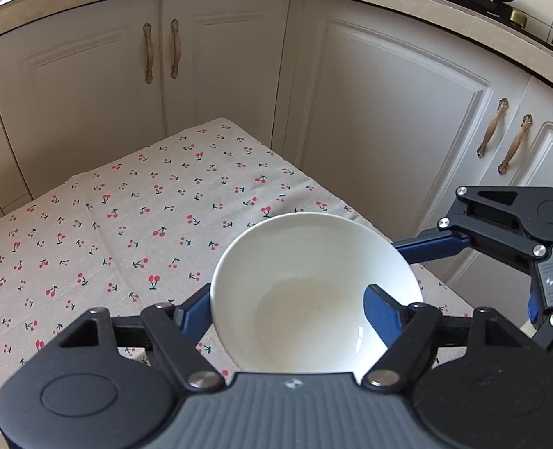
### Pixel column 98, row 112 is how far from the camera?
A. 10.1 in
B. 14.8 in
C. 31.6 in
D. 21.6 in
D

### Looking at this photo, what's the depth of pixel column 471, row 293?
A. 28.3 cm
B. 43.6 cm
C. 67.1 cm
C

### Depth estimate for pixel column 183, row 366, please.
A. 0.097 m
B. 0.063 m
B

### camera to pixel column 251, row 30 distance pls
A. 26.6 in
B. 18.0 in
A

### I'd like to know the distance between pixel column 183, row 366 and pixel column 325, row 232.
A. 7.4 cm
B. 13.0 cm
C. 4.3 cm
B

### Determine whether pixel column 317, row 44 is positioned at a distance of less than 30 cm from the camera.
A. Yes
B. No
B

